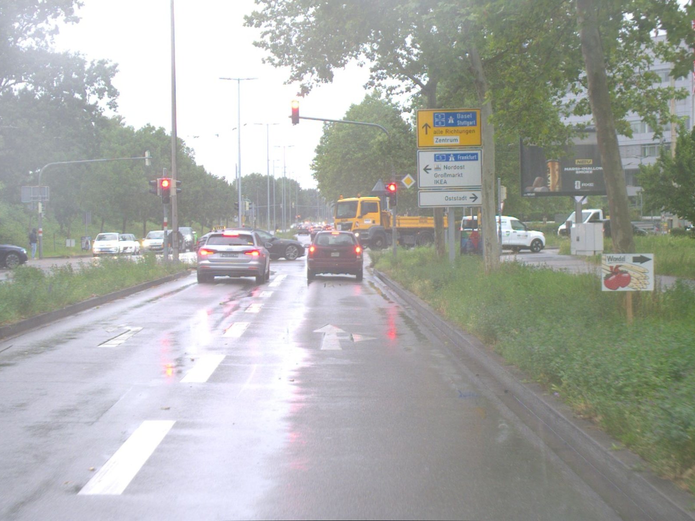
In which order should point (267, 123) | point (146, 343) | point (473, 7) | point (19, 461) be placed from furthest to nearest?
point (267, 123), point (473, 7), point (146, 343), point (19, 461)

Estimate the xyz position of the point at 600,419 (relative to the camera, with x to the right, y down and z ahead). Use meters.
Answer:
(1.83, 1.14, 10.73)

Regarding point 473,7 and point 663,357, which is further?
point 473,7

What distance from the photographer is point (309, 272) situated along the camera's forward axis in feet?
147

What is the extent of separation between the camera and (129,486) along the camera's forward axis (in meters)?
8.85

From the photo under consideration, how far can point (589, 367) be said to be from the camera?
35.7 feet

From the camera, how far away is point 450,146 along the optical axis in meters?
44.6

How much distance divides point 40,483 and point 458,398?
1430 inches

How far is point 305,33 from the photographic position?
45.8 m

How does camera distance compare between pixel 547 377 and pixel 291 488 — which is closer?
pixel 291 488

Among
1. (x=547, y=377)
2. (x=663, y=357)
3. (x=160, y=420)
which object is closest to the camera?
(x=663, y=357)

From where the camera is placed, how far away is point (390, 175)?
44.8 meters

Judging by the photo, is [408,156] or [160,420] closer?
[160,420]

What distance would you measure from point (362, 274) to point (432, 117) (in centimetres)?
514

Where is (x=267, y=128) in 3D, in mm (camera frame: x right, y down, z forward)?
(-2381, -3933, 44490)

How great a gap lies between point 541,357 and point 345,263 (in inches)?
1205

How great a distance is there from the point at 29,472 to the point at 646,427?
3805mm

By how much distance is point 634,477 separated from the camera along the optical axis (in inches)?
345

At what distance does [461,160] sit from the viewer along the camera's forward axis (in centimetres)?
4459

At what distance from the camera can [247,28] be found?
44.2m

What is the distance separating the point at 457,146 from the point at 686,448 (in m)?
36.8

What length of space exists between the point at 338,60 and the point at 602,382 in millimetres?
35109

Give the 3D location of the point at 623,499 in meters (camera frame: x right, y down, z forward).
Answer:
(1.64, 1.40, 8.84)
